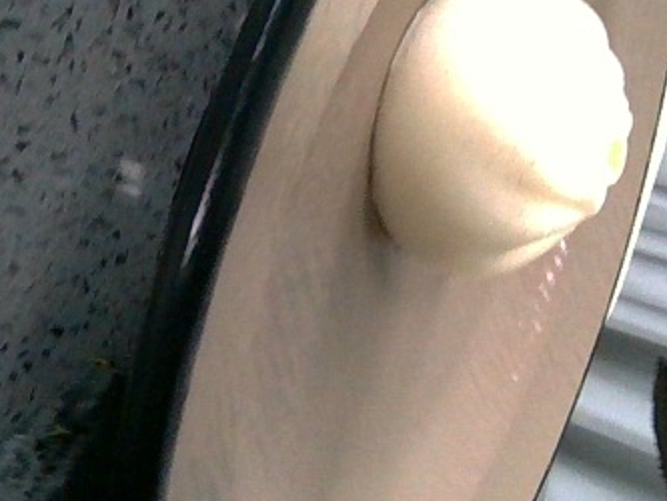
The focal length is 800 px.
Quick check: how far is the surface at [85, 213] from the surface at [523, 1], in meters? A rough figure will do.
0.08

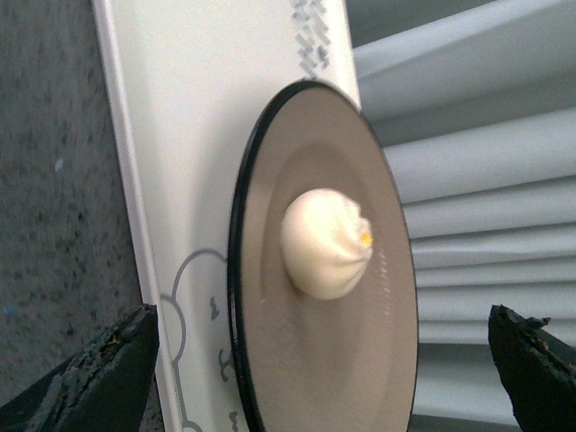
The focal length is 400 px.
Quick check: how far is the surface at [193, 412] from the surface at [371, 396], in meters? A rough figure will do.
0.13

